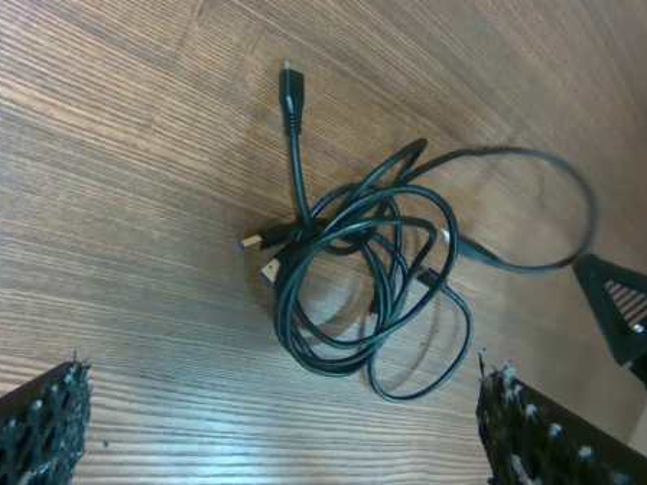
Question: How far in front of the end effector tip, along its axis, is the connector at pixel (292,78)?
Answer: 22.3 centimetres.

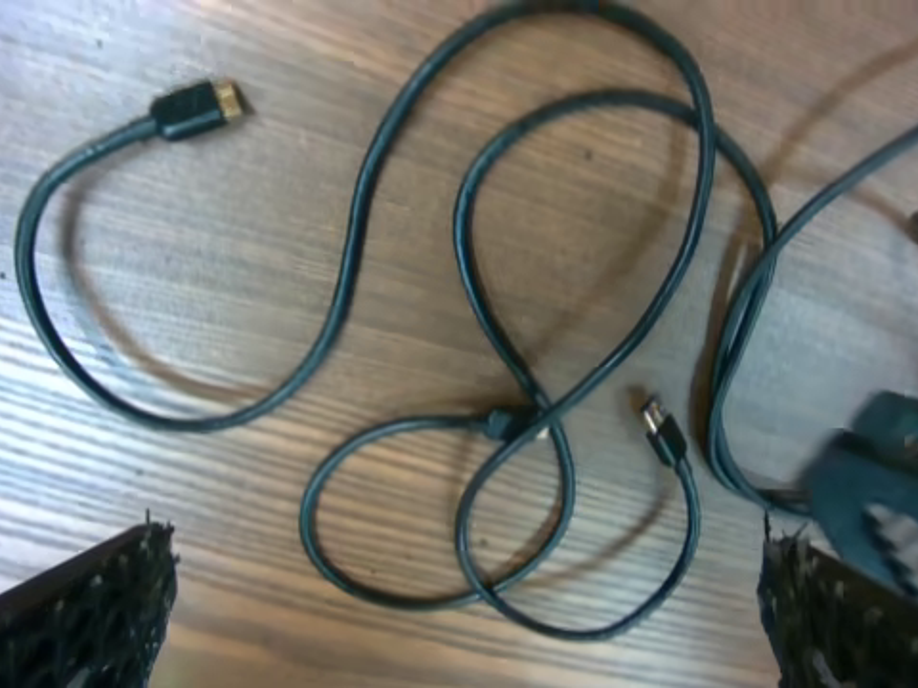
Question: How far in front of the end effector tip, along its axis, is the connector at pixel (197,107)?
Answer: 14.1 centimetres.

